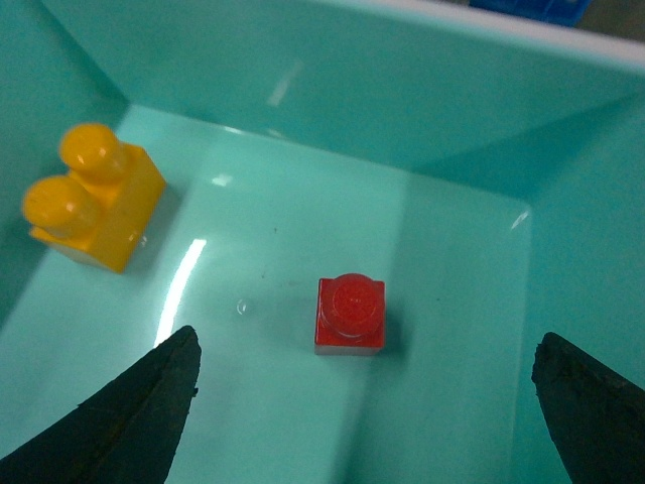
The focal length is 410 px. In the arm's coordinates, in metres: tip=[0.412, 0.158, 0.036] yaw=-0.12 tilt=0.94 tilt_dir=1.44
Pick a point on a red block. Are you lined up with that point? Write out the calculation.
Red block: at (350, 316)
Where the gripper would land if it went straight down: (344, 387)
Gap right in the picture ≈ 0.000 m
Gap up in the picture ≈ 0.021 m
Picture right, in the arm's axes = (cos(yaw), sin(yaw)) = (cos(-0.12), sin(-0.12)) = (0.993, -0.120)
Picture up, in the arm's axes = (-sin(yaw), cos(yaw)) = (0.120, 0.993)
Move = gap right × picture right + gap up × picture up = 0.000 × (0.993, -0.120) + 0.021 × (0.120, 0.993) = (0.003, 0.021) m
New position = tip + move = (0.412, 0.158) + (0.003, 0.021) = (0.415, 0.179) m
Distance to move = √(0.003² + 0.021²) = 0.021 m
Lined up (within 0.02 m)? 0.021 ≥ 0.02, so no
